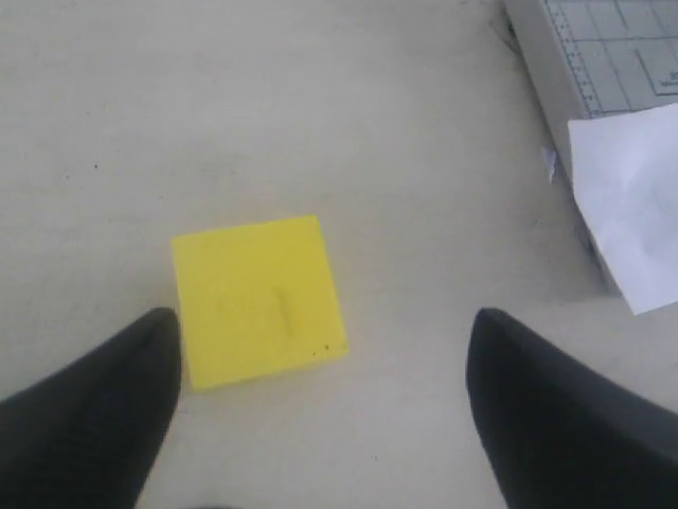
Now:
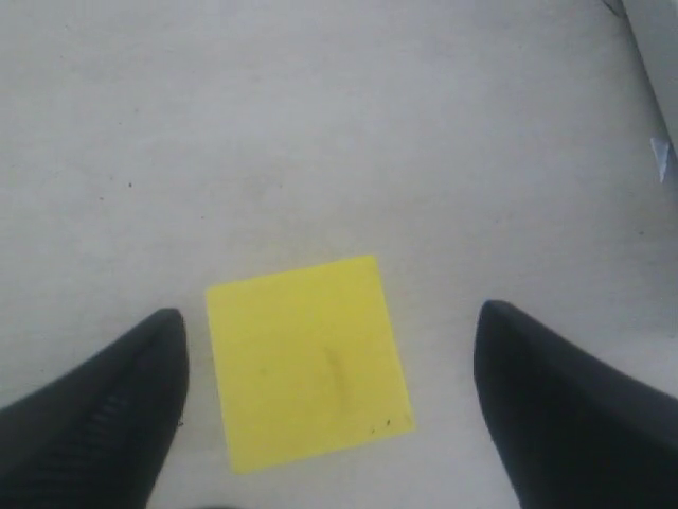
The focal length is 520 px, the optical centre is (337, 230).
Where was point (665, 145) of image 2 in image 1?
[553, 153]
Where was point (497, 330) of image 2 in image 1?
on the gripper
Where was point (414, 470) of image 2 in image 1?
[348, 415]
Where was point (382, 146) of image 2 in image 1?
[323, 145]
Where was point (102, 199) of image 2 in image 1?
[68, 180]
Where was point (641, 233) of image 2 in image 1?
[534, 223]
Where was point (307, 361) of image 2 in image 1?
[259, 297]
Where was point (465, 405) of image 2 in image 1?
[392, 360]
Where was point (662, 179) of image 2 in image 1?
[551, 181]
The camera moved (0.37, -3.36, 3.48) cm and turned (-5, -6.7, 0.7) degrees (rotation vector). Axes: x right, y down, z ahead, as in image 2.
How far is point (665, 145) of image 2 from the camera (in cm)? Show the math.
Match in image 1: (553, 153)
Lens distortion: small
Corrected for the turn = (553, 153) rotated by (5, 6.7, -0.7) degrees = (632, 97)
Disparity in y = 97 − 145 = -48 px
Pixels from centre = 97 − 230 = -133 px
Depth = (focal length × move down − pixels from centre × move ahead) / disparity = (520 × (-3.36) − (-133) × 3.48) / (-48) = (-1747.2 − (-462.84)) / (-48) = -1284.36 / (-48) = 26.8 cm
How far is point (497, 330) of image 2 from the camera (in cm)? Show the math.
Match in image 1: it moves with the camera, so can't triangulate
Estimated depth ≈ 10.5 cm
